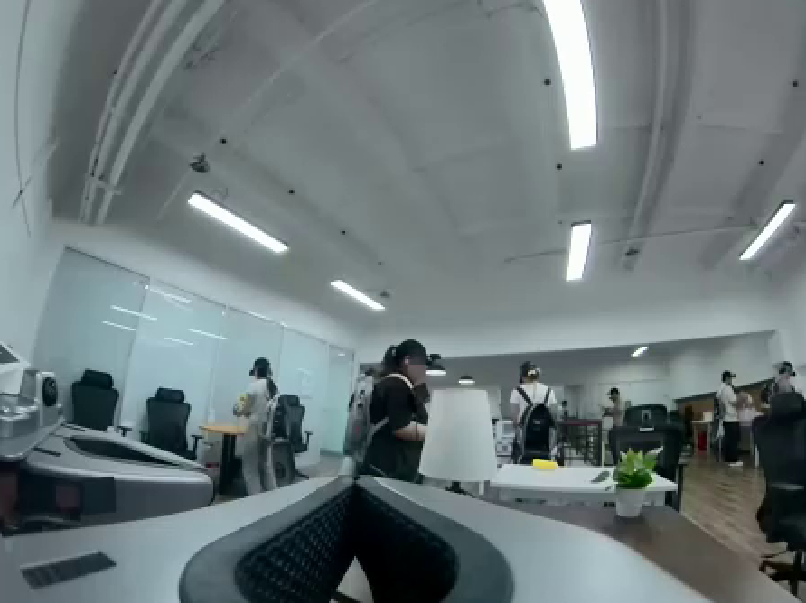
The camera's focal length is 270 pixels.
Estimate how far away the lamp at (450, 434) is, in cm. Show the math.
Actual size ≈ 12.4 cm
Endpoints: (427, 433), (492, 437)
Size in the image = √((492 − 427)² + (437 − 433)²) = 65 px
Depth = focal length × actual size ÷ size in the image = 270 × 12.4 ÷ 65 = 51.5 cm
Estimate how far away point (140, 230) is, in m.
2.625
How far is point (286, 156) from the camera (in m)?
2.630
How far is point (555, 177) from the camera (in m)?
2.416
